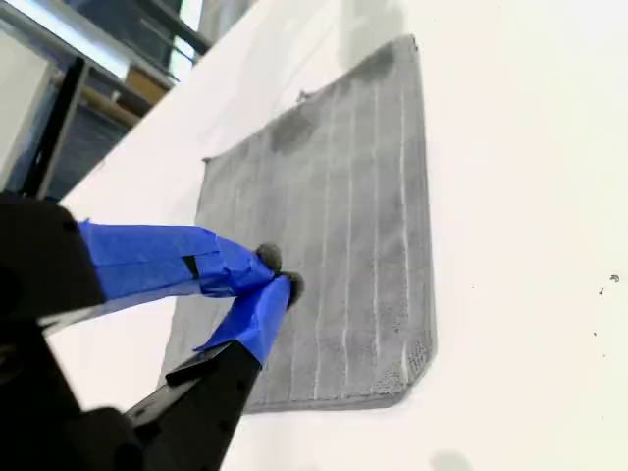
Prompt: Please identify which of the point at <516, 102> and the point at <569, 329> is nearest the camera.
Response: The point at <569, 329> is closer to the camera.

Prompt: What is the distance between the point at <480, 286> and the towel at pixel <343, 217>, measured point to point (centimetres)?
Response: Straight line: 11.7 centimeters.

